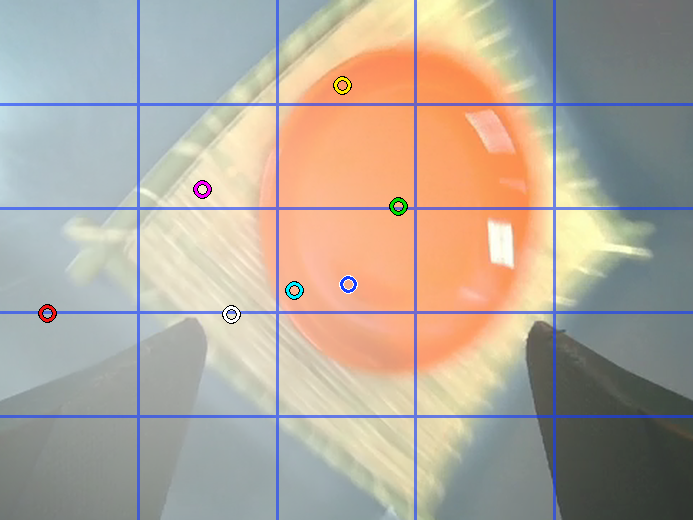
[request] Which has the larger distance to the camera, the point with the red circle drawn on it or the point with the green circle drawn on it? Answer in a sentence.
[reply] It would be the point with the green circle drawn on it.
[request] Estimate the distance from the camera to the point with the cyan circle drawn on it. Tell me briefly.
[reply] Somewhere near 25 centimetres.
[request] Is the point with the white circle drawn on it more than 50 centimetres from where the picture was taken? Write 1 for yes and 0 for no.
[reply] 0
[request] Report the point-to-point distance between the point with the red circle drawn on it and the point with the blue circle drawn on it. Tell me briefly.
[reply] Looks like 12 centimetres.
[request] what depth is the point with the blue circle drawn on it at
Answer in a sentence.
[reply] It's 26 centimetres away.
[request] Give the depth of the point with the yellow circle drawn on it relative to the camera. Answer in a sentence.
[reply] The point with the yellow circle drawn on it sits about 24 centimetres away.
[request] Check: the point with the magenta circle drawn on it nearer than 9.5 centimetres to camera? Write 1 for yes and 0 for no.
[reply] 0
